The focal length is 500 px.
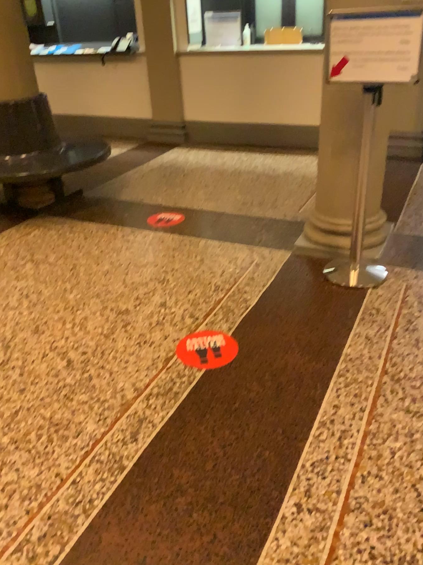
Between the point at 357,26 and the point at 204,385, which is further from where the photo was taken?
the point at 357,26

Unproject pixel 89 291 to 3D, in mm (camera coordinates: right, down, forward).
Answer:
(-726, 51, 2968)

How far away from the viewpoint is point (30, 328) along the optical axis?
104 inches

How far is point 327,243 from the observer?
3.10 meters

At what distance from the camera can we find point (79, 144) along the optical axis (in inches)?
170

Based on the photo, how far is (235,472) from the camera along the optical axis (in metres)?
1.75

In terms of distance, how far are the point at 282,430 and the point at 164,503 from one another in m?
0.53

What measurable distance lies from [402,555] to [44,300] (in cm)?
220

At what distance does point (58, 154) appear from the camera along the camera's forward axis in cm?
405

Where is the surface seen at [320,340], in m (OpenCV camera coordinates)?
(0.52, 0.28, 2.41)

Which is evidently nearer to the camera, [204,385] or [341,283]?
[204,385]

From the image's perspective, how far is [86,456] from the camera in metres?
1.85

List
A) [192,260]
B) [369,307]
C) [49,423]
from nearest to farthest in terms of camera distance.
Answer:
[49,423] < [369,307] < [192,260]

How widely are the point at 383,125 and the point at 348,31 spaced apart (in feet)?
2.23

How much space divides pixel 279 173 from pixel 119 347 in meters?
2.97

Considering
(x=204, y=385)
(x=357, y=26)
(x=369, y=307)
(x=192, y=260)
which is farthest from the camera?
(x=192, y=260)

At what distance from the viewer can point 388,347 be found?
2323mm

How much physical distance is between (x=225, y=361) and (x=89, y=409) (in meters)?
0.64

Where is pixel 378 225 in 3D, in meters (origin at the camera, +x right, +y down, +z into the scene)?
(1.05, -0.36, 3.12)

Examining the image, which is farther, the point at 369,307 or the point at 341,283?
the point at 341,283

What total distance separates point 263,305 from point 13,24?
9.38 feet

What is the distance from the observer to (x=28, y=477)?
70.2 inches

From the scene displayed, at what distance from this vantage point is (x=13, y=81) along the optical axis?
383cm
